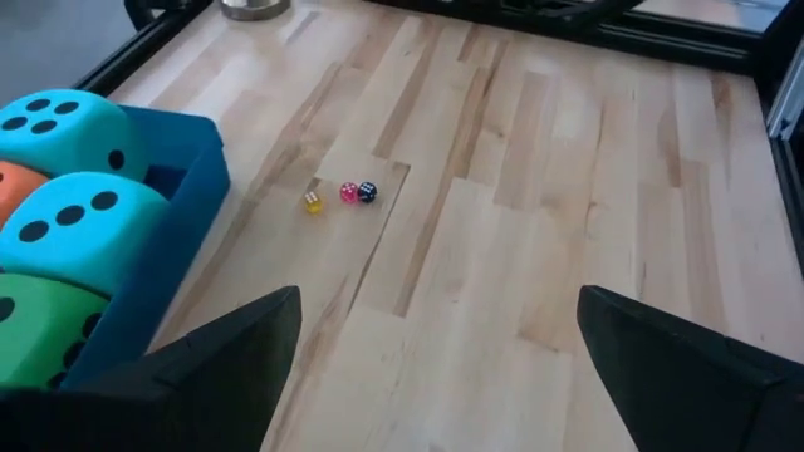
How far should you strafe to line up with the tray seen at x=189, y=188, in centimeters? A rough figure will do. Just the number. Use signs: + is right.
-18
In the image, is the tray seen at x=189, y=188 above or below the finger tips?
above
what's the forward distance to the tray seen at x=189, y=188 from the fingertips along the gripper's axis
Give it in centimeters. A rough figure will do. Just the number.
21
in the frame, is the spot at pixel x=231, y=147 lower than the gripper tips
no
